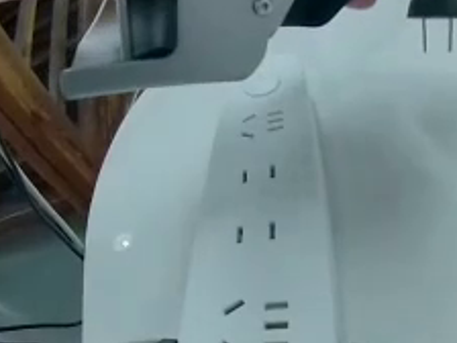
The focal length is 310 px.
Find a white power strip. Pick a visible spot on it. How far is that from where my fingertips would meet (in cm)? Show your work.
Where the fingertips would meet: at (249, 341), depth ≈ 10.7 cm
White power strip: at (264, 274), depth ≈ 10.3 cm
Forward = object depth − fingertip depth = 10.3 − 10.7 = -0.4 cm
Right of the fingertips ≈ 0.6 cm
Down from the fingertips ≈ -2.7 cm
Total distance = √(forward² + right² + down²) = √((-0.4)² + 0.6² + (-2.7)²) = 2.8 cm
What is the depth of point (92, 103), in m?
1.296
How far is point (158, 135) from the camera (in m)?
0.238
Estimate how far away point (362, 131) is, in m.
0.181
